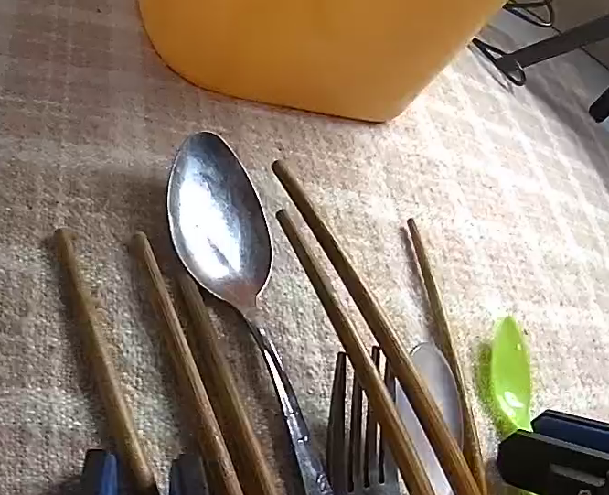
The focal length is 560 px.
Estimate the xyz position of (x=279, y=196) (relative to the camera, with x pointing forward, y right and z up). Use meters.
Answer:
(0.190, -0.008, 0.017)

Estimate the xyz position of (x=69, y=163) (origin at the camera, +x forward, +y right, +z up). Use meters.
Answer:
(0.155, -0.068, 0.026)

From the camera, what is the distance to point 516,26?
49.4cm

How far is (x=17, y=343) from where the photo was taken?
119 millimetres

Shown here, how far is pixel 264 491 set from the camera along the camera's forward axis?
12.7 centimetres

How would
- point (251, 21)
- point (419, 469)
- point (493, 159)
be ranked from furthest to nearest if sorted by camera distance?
1. point (493, 159)
2. point (251, 21)
3. point (419, 469)

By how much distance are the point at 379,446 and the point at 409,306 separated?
0.056 metres

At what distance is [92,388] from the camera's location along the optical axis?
0.123 m

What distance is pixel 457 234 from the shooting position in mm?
232

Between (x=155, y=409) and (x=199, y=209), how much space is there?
5.7 centimetres

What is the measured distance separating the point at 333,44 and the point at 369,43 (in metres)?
0.014

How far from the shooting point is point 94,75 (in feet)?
0.594

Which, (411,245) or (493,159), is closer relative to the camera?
(411,245)

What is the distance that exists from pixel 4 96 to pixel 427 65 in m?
0.157

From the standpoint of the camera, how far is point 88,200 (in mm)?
151

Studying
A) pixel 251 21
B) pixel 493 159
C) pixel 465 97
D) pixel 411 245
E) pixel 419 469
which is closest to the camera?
pixel 419 469

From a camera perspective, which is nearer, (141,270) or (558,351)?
(141,270)

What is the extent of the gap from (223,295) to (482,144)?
0.197 meters

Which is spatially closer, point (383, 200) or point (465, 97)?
point (383, 200)

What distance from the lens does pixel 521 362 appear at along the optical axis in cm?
19.8

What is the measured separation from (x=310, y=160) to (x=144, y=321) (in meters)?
0.096

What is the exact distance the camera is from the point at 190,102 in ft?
0.640

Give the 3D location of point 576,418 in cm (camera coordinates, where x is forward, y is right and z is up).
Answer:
(18.3, 10.3, -5.6)
